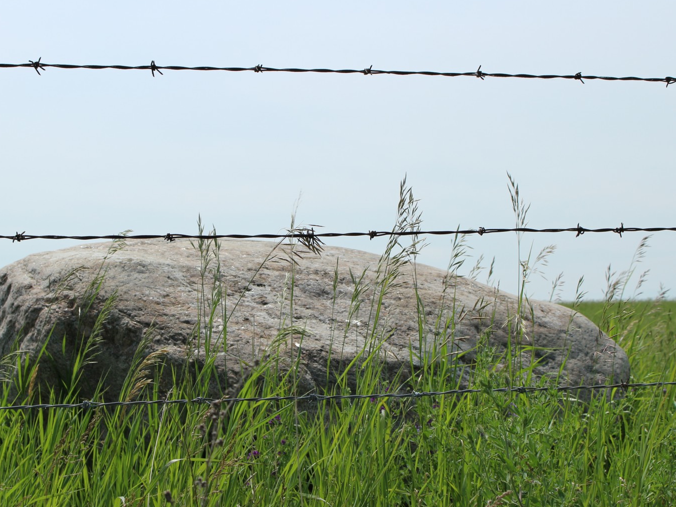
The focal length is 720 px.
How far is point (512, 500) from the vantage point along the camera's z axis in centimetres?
217

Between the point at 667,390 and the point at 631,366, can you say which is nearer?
the point at 667,390

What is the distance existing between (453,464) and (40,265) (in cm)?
259

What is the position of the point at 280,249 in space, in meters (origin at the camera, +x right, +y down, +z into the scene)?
(-0.35, -0.03, 4.26)

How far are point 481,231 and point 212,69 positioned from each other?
125 cm

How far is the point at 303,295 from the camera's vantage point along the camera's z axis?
3786 mm

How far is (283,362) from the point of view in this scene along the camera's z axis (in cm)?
320

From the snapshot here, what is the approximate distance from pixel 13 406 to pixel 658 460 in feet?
7.22

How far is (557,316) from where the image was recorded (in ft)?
13.5

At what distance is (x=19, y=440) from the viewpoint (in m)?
2.89

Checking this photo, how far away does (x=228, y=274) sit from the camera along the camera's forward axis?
150 inches

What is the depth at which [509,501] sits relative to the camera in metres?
2.21

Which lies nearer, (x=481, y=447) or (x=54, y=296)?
(x=481, y=447)

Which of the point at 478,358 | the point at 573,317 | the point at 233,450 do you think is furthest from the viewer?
the point at 573,317

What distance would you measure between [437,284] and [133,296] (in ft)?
5.88

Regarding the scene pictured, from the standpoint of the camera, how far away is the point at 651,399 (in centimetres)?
315

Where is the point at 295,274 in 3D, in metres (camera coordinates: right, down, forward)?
(-0.24, 0.12, 4.01)

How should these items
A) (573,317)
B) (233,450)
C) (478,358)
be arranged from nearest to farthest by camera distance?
(233,450) → (478,358) → (573,317)

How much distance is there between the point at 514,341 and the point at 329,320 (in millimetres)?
985

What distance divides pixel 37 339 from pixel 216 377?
114 cm

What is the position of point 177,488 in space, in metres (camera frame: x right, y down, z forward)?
(-0.51, 0.75, 2.26)

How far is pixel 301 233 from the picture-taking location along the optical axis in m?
2.74

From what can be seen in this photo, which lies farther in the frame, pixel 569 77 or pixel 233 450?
pixel 569 77
